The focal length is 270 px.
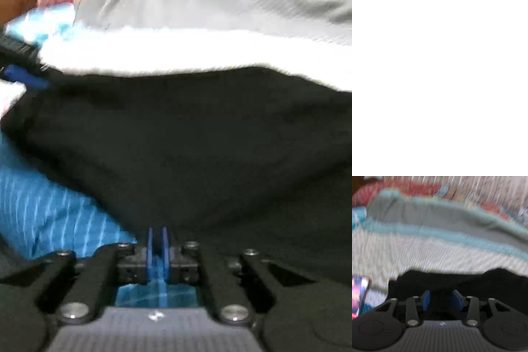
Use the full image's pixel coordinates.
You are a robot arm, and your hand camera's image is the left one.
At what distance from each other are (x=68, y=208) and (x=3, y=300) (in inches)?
6.26

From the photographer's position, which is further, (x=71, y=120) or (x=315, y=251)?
(x=71, y=120)

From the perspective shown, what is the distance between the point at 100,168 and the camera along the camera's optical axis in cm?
20.5

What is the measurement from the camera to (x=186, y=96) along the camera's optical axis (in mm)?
224

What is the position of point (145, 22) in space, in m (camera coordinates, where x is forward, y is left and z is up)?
(0.631, 0.075, 0.405)

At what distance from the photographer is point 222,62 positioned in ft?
1.361

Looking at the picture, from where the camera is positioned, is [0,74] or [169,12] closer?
[0,74]

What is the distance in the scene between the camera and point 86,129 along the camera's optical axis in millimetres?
228

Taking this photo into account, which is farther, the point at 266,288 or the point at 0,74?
the point at 0,74

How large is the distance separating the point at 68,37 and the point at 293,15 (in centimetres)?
63.1

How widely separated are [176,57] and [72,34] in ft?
1.494

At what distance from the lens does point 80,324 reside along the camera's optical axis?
0.052 m

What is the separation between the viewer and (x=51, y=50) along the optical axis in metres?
0.693

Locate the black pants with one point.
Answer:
[215,153]

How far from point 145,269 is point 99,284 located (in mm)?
28

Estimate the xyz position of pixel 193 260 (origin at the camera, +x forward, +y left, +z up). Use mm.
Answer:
(96, -6, -31)

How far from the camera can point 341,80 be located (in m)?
0.320

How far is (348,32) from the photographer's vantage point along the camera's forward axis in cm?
41.1
